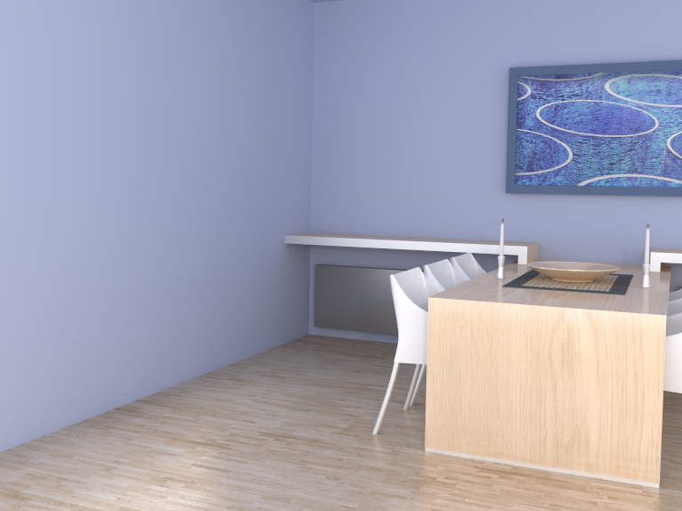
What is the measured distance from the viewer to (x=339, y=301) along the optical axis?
627 centimetres

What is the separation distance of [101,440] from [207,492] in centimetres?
85

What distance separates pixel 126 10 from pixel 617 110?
10.8 ft

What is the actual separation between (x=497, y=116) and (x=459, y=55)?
547 millimetres

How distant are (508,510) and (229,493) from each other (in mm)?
1078

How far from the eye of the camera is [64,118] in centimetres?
376

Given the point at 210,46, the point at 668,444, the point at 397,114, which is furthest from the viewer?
the point at 397,114

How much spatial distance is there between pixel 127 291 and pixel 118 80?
1.14m

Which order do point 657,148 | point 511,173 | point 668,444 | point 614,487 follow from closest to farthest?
point 614,487
point 668,444
point 657,148
point 511,173

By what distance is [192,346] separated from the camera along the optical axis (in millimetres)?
4904

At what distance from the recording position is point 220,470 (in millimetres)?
3367

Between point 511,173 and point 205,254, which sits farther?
point 511,173

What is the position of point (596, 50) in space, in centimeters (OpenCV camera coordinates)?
(178, -143, 545)

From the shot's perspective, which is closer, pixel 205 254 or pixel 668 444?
pixel 668 444

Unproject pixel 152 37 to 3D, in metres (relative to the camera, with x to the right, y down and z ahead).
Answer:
(-1.06, -1.23, 4.36)

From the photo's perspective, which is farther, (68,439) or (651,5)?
(651,5)

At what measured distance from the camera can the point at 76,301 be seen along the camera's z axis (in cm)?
392

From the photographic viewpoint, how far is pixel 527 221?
5.72 meters

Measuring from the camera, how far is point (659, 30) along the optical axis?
528 cm

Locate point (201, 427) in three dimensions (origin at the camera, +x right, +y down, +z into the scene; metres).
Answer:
(-0.70, 0.86, 3.95)

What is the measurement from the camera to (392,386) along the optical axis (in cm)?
388

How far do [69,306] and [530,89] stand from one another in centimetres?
349

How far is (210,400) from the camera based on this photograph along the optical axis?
4456mm
